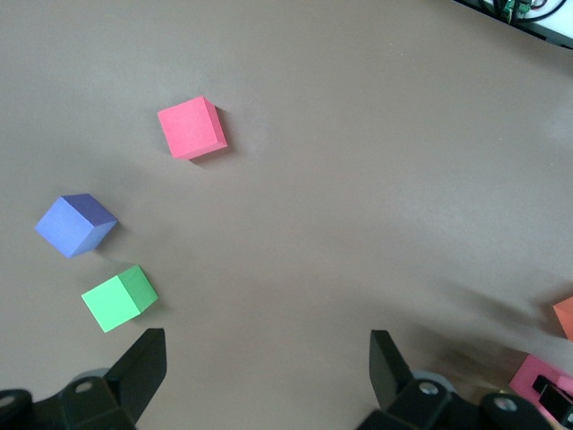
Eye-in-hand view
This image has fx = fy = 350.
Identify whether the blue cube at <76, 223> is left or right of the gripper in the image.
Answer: left
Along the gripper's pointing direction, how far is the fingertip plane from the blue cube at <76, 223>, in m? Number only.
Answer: 0.290
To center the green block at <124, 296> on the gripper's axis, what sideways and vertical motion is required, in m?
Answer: left: 0.211, down: 0.067
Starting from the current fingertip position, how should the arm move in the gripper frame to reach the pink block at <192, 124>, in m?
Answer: left: 0.111, up: 0.155, forward: 0.281
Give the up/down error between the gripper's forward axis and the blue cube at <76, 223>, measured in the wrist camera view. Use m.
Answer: up: 0.031
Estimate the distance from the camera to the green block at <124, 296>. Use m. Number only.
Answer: 0.461
